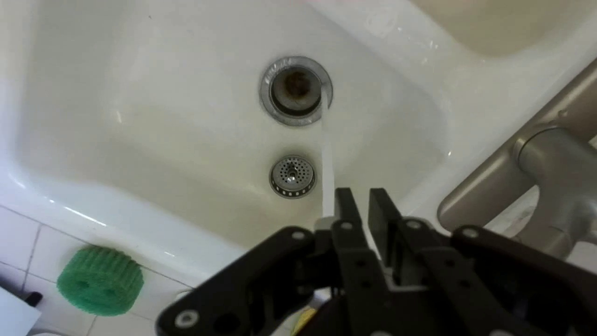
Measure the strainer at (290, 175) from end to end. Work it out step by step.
Actual size ≈ 8.3 cm
Edges: (270, 174), (316, 178)
Size in pixels = √((316 - 270)² + (178 - 174)²) = 46 px
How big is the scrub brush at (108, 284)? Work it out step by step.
Actual size ≈ 9.8 cm
Edges: (67, 262), (136, 299)
Size in pixels = √((136 - 67)² + (299 - 262)²) = 78 px
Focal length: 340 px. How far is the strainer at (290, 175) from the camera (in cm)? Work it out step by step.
Distance = focal length · actual size / size in pixels = 340 · 8.3 / 46 = 61.3 cm
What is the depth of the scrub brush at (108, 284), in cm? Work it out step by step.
Distance = focal length · actual size / size in pixels = 340 · 9.8 / 78 = 42.7 cm
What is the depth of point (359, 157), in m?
0.590
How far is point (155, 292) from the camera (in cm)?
51.0
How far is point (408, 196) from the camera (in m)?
0.416
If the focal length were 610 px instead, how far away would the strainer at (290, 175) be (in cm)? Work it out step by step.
Distance = focal length · actual size / size in pixels = 610 · 8.3 / 46 = 110.1 cm
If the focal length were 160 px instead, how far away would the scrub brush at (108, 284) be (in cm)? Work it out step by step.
Distance = focal length · actual size / size in pixels = 160 · 9.8 / 78 = 20.1 cm
